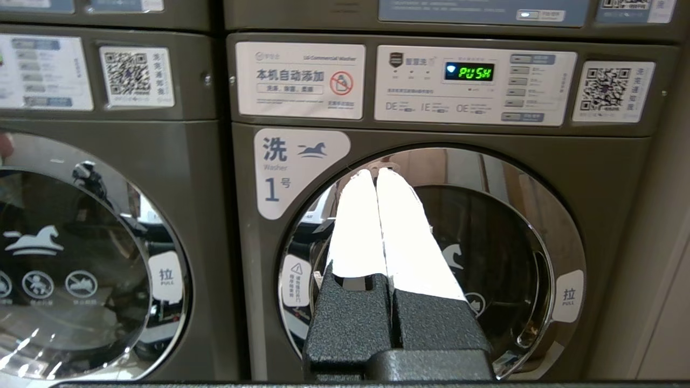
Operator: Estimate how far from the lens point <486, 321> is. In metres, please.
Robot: 0.637 metres.
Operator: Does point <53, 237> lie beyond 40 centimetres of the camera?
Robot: Yes.
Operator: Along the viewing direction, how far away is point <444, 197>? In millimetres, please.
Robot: 562 millimetres.
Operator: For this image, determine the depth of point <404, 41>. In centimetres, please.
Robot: 47.9 centimetres.
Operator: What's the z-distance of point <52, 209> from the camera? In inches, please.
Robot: 23.5 inches.
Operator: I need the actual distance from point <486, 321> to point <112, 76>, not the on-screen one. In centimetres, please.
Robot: 74.1 centimetres.
